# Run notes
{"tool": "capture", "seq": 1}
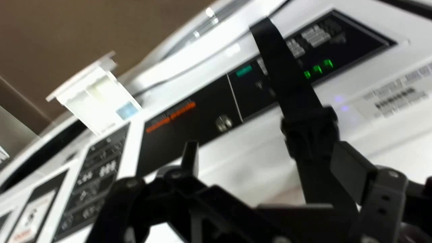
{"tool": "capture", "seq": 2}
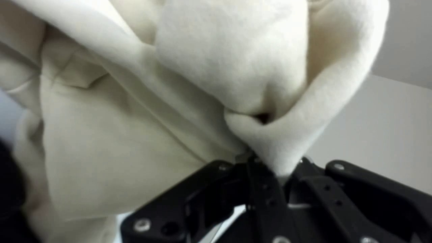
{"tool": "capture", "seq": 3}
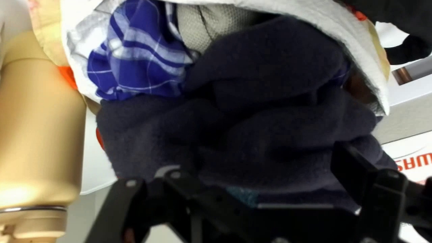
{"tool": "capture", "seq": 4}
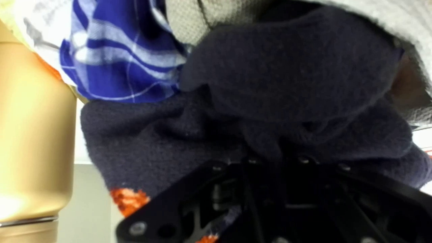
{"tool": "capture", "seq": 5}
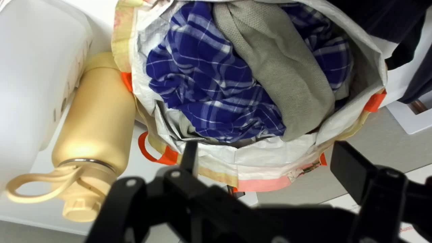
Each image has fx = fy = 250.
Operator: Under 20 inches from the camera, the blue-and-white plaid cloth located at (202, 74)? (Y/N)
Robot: Y
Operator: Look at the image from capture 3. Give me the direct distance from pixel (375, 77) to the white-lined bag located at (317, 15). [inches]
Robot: That's roughly 3.6 inches.
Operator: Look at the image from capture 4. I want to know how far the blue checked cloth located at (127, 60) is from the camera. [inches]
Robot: 5.2 inches or so.
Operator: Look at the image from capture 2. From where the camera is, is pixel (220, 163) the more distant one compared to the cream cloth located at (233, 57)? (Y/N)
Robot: Y
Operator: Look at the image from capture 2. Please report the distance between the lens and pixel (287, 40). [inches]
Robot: Roughly 3.7 inches.
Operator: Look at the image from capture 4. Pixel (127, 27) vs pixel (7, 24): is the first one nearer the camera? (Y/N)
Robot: Y
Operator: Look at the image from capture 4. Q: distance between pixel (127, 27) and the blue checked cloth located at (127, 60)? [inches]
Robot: Roughly 0.7 inches.
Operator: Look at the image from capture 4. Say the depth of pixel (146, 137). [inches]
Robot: 5.5 inches.
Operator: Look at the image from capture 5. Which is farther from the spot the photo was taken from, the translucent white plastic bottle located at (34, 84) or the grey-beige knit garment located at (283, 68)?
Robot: the grey-beige knit garment
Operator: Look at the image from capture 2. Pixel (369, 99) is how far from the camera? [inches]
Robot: It's about 33.5 inches away.
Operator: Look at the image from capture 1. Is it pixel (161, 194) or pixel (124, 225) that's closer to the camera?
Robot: The nearer one is pixel (124, 225).
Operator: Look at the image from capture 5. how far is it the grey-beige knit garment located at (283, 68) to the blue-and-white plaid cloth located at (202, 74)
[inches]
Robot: roughly 4.3 inches
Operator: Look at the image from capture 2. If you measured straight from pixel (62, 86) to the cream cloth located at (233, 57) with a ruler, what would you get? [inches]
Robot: It comes to 4.9 inches.
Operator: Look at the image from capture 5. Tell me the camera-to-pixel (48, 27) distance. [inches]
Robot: Roughly 11.4 inches.
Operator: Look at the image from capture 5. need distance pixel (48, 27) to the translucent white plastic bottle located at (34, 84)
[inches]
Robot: I'd say 3.4 inches.
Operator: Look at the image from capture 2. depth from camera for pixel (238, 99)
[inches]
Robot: I'd estimate 4.3 inches.
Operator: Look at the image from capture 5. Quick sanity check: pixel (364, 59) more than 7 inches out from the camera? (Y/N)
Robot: Y
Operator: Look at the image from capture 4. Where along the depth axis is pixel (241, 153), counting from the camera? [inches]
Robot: Somewhere near 5.4 inches.
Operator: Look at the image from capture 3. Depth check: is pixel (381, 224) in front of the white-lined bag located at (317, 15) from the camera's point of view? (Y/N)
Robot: Y
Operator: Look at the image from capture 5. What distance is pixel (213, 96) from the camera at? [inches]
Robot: It's roughly 13.0 inches from the lens.
